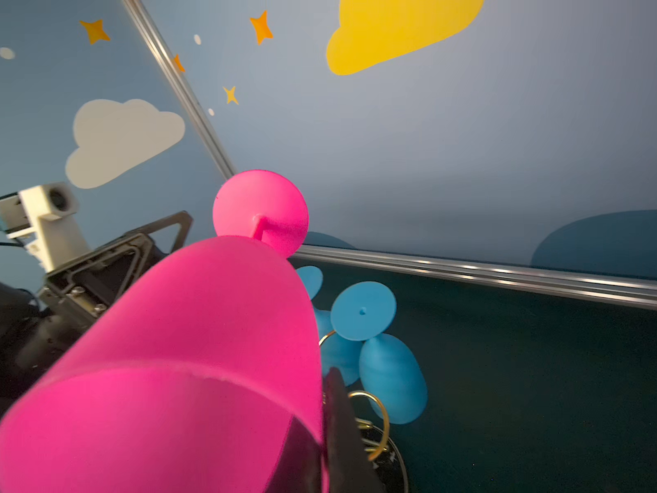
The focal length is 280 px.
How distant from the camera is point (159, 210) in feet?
2.44

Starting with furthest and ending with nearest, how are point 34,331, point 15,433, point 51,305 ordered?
point 34,331 > point 51,305 > point 15,433

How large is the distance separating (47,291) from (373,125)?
20.25 inches

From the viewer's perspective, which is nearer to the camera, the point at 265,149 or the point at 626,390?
the point at 626,390

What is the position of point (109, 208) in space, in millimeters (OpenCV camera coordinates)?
(-542, -90, 658)

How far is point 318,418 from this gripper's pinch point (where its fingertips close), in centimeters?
2.5

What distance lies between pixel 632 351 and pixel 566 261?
0.15 metres

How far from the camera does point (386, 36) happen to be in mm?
424

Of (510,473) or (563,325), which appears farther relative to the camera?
(563,325)

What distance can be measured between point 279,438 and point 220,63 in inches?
29.11

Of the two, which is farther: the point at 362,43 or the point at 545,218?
the point at 545,218

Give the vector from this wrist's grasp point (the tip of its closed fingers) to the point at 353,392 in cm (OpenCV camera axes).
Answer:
(4.5, 17.5, 36.9)

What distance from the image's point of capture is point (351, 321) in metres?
0.32

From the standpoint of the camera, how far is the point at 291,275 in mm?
100

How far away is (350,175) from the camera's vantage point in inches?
25.18

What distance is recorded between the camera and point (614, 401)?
1.432 feet

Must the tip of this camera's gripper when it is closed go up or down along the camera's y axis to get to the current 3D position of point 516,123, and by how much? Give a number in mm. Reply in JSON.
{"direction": "up", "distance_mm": 219}

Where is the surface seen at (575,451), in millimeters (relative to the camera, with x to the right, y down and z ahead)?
(334, 260, 416)

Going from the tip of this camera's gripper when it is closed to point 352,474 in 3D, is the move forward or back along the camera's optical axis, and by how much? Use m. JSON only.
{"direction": "back", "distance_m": 0.037}

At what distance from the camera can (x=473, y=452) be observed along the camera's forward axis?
453 millimetres

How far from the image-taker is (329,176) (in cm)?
67.3

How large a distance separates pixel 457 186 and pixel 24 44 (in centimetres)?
91.2

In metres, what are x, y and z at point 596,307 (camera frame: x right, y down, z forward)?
(0.479, 0.100, 0.530)

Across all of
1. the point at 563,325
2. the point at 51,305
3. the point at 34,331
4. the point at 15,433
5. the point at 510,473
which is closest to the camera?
the point at 15,433

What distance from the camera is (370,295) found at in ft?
1.09

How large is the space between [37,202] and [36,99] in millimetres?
556

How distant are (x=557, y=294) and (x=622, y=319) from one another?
0.330ft
